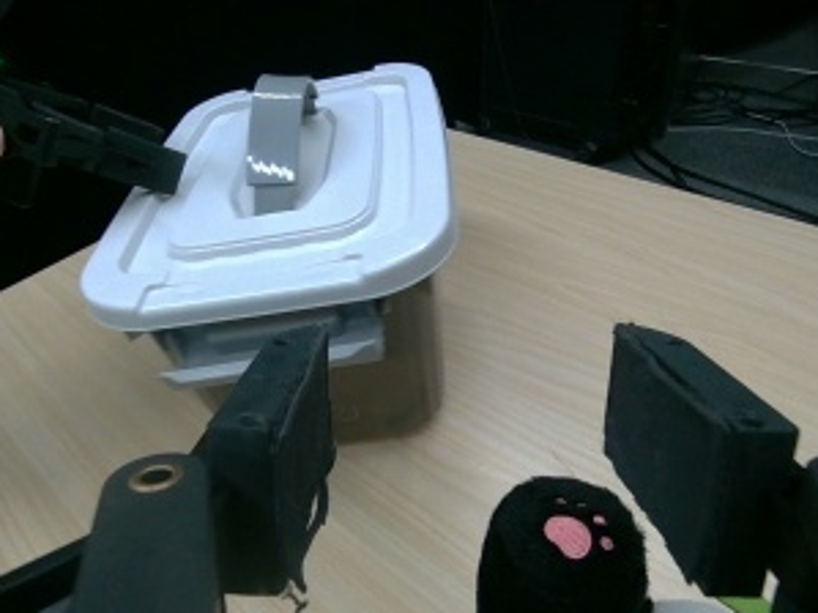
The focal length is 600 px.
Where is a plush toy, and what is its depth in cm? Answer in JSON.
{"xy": [562, 565], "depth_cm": 16.2}
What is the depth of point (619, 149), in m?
1.848
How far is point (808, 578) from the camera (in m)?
0.065
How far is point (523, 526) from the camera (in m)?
0.173
